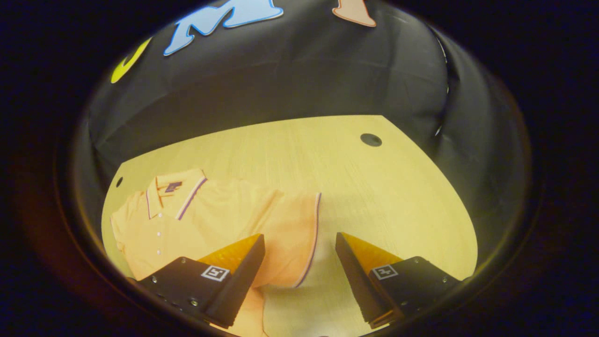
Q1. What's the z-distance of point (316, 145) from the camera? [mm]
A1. I'd estimate 323 millimetres.

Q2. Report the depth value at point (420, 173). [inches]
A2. It's roughly 9.8 inches from the lens.

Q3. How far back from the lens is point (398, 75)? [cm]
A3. Approximately 30.8 centimetres.

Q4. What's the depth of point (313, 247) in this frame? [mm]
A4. Around 164 millimetres.

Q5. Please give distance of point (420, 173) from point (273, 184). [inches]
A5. That's roughly 12.1 inches.

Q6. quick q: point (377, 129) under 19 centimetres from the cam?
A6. nope

